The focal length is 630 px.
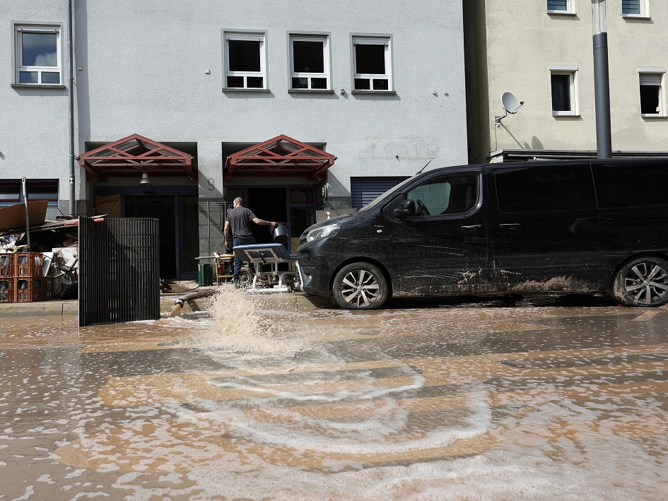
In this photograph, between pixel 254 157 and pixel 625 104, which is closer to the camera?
pixel 254 157

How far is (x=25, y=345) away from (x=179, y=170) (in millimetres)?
9748

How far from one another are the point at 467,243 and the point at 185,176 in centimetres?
981

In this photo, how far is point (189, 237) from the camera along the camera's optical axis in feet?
55.0

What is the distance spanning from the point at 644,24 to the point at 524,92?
4326 millimetres

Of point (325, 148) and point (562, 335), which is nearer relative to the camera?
point (562, 335)

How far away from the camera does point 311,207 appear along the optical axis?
1683 cm

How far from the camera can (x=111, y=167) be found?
48.1 ft

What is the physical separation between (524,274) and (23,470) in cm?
710

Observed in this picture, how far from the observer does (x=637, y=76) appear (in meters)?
18.1

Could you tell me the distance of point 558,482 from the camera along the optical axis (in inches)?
85.2

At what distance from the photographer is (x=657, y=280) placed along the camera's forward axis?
8.42m

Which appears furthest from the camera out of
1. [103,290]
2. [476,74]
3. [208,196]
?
[476,74]

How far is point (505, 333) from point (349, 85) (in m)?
11.7

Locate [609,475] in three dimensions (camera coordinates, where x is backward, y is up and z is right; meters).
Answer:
(-2.22, -0.80, 0.98)

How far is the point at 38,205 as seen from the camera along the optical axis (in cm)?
1193

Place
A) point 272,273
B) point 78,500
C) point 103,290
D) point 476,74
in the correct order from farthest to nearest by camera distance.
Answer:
point 476,74
point 272,273
point 103,290
point 78,500

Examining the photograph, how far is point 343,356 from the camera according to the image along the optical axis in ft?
15.6

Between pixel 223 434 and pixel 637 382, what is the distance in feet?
8.09

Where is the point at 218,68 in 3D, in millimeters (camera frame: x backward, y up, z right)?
(-15804, 4577, -2920)

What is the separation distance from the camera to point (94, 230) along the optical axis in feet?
24.3

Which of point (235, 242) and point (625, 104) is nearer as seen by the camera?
point (235, 242)

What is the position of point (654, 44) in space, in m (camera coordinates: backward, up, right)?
(-18.28, 6.02, 9.36)
